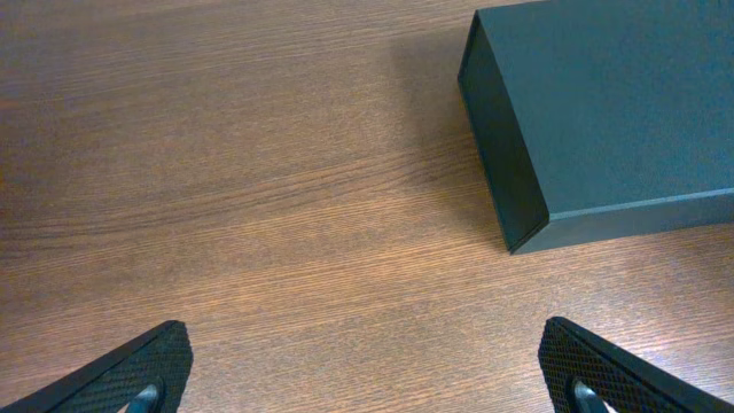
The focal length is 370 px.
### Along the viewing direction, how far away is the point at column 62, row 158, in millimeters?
It's roughly 353 mm from the lens.

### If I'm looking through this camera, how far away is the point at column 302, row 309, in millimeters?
Its depth is about 295 mm.

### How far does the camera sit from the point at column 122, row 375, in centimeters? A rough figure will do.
Around 7 cm.

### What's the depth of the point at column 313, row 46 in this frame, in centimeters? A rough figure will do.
Looks like 39 cm.

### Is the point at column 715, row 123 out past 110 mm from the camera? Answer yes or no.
Yes.

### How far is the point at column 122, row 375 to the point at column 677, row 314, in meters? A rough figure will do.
I'd say 0.36 m.

